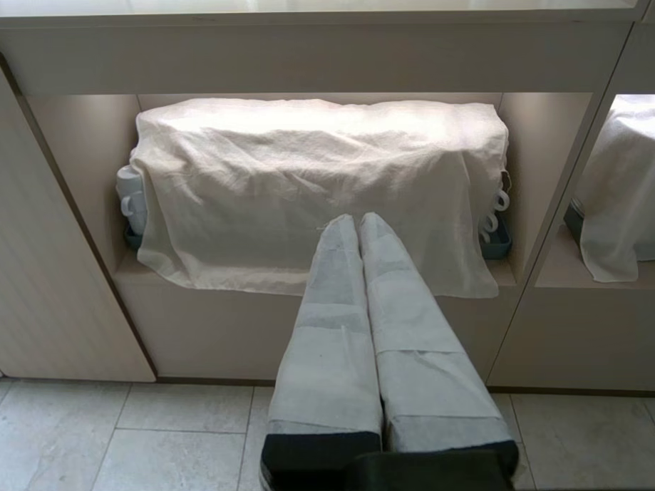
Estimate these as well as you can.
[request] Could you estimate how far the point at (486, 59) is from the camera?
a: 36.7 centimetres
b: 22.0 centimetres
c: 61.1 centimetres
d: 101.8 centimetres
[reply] c
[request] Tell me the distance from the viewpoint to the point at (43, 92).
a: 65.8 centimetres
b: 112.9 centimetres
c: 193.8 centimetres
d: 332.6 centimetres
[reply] a
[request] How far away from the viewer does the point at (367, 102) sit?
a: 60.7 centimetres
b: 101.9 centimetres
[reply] b
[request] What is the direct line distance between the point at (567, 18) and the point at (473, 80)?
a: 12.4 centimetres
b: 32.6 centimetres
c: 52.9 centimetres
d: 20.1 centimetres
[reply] a
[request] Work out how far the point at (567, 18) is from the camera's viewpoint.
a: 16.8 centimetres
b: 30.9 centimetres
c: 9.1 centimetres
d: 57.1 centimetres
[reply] d
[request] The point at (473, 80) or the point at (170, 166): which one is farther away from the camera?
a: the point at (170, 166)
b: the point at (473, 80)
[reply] a
